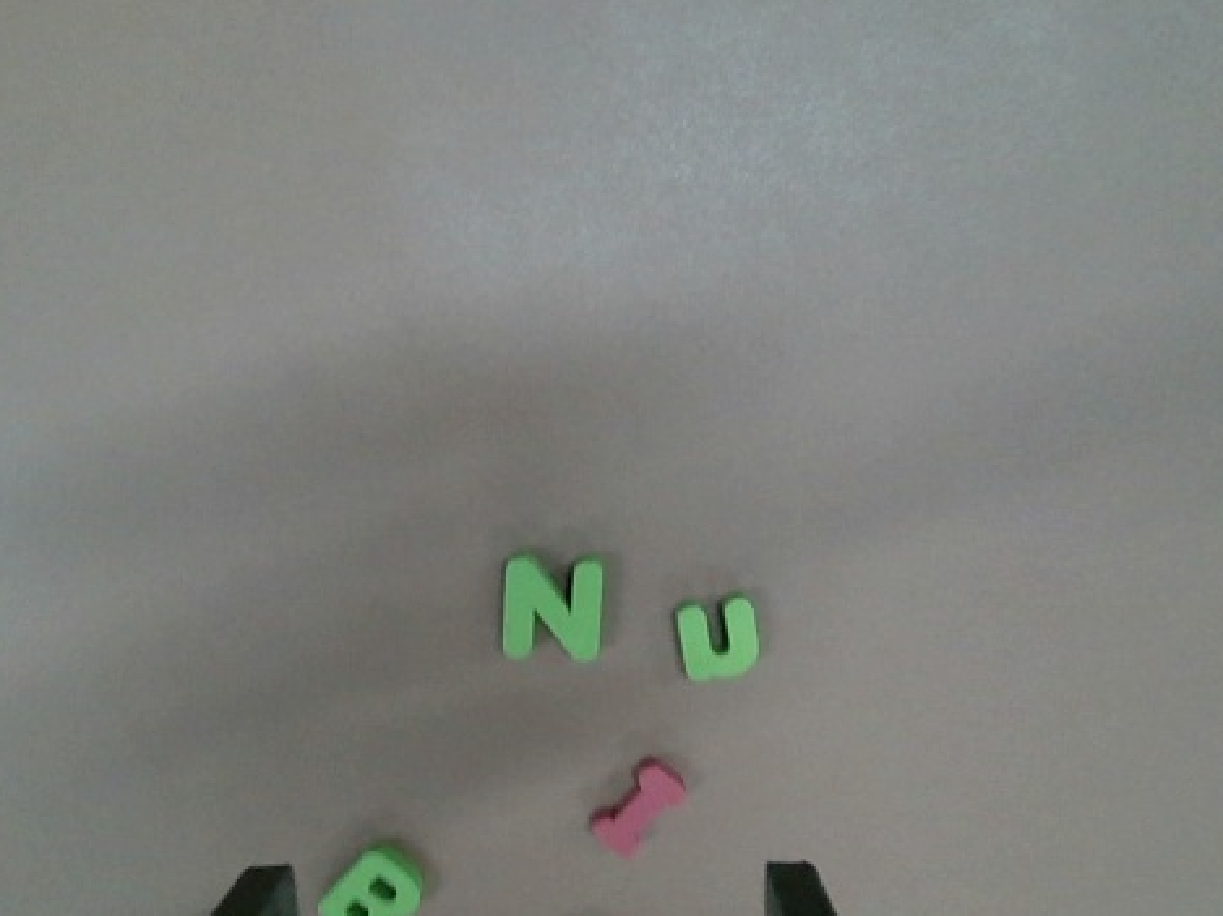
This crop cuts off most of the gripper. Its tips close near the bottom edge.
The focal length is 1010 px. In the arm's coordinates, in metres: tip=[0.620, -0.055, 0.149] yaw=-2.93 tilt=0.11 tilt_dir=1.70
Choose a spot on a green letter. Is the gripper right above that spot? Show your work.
Green letter: at (572, 617)
Where the gripper would land: (560, 620)
Gap right in the image ≈ 0.003 m
Gap up in the image ≈ 0.001 m
Image right, in the arm's axes = (cos(yaw), sin(yaw)) = (cos(-2.93), sin(-2.93)) = (-0.978, -0.210)
Image up, in the arm's axes = (-sin(yaw), cos(yaw)) = (0.210, -0.978)
Move = gap right × image right + gap up × image up = 0.003 × (-0.978, -0.210) + 0.001 × (0.210, -0.978) = (-0.003, -0.002) m
Target = tip + move = (0.620, -0.055) + (-0.003, -0.002) = (0.617, -0.057) m
Length of the move = √((-0.003)² + (-0.002)²) = 0.004 m
Lined up (within 0.02 m)? 0.004 < 0.02, so yes
